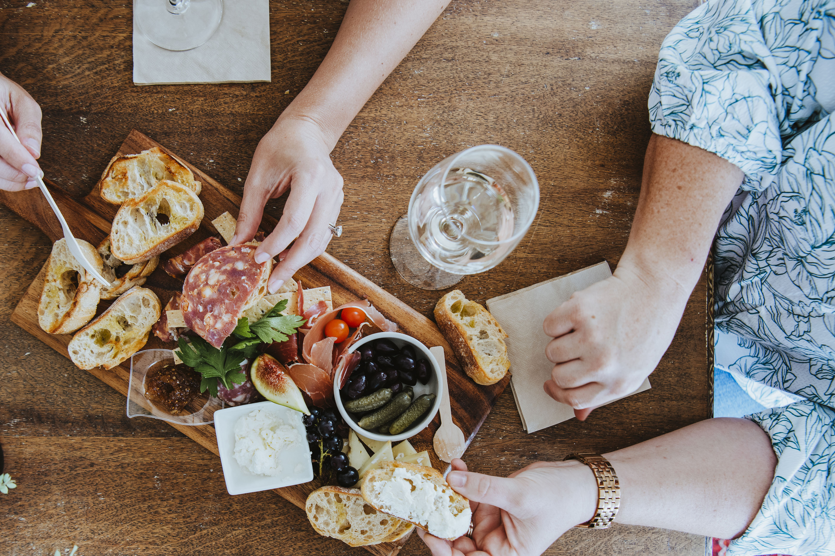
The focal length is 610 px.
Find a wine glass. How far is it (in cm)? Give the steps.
Pixel: (464, 216)
Opposite edges: (401, 276), (524, 160)
Size in the image = sqrt((524 - 401)**2 + (276 - 160)**2) = 169 px
Physical size ~ 13.6 cm
Distance = focal length * physical size / size in the image = 610 * 13.6 / 169 = 49.1 cm
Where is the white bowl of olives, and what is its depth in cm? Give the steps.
Pixel: (389, 387)
Opposite edges: (366, 437), (412, 337)
Size in the image = sqrt((412 - 366)**2 + (437 - 337)**2) = 110 px
Physical size ~ 9.1 cm
Distance = focal length * physical size / size in the image = 610 * 9.1 / 110 = 50.5 cm
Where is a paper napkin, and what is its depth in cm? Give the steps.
Pixel: (534, 342)
Opposite edges: (528, 431), (547, 281)
Size in the image = sqrt((547 - 528)**2 + (431 - 281)**2) = 151 px
Physical size ~ 13.8 cm
Distance = focal length * physical size / size in the image = 610 * 13.8 / 151 = 55.7 cm
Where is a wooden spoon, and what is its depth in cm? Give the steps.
Pixel: (448, 428)
Opposite edges: (439, 347), (450, 463)
Size in the image = sqrt((450 - 439)**2 + (463 - 347)**2) = 117 px
Physical size ~ 10.4 cm
Distance = focal length * physical size / size in the image = 610 * 10.4 / 117 = 54.2 cm
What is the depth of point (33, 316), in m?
0.548
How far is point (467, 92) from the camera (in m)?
0.562
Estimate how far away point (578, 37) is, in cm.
56.5
